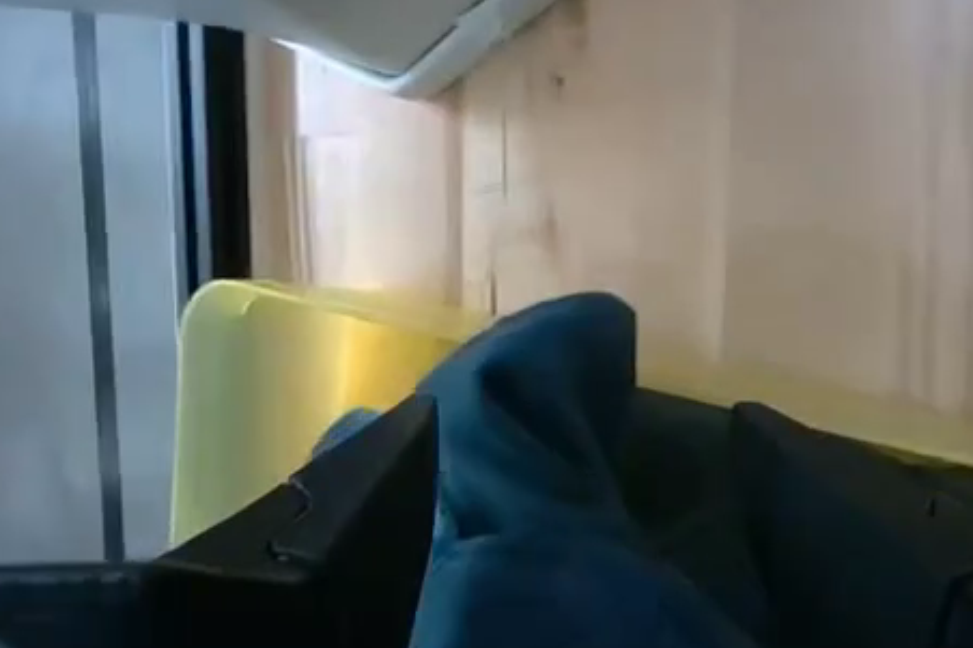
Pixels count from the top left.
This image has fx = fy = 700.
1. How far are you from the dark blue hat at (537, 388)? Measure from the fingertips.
0.7 in
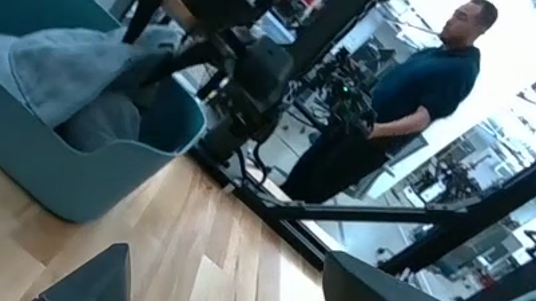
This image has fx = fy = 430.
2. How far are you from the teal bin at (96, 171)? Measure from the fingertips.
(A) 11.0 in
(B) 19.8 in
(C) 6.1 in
A
